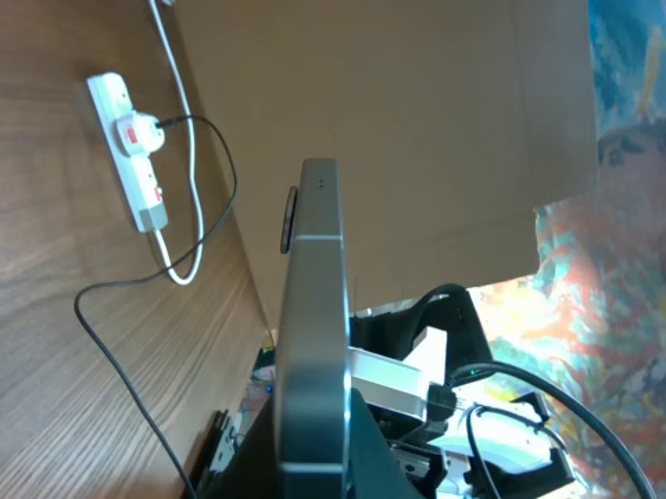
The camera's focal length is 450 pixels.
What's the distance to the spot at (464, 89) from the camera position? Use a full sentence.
The estimated depth of the spot at (464, 89) from the camera is 91.0cm.
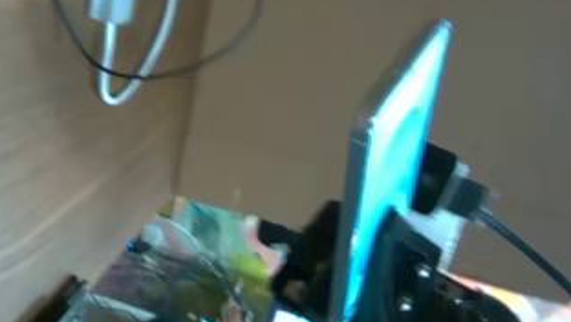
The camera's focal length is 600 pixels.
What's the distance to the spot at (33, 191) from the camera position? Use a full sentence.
The estimated depth of the spot at (33, 191) from the camera is 51.8cm.
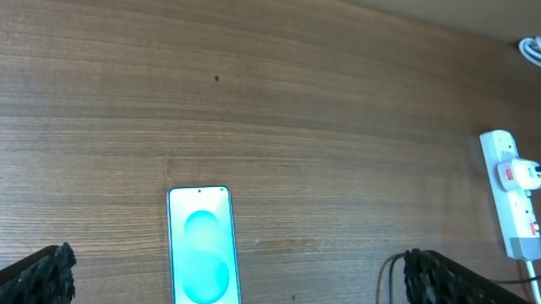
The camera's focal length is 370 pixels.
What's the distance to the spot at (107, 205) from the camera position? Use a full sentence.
The estimated depth of the spot at (107, 205) from the camera is 35.8cm.
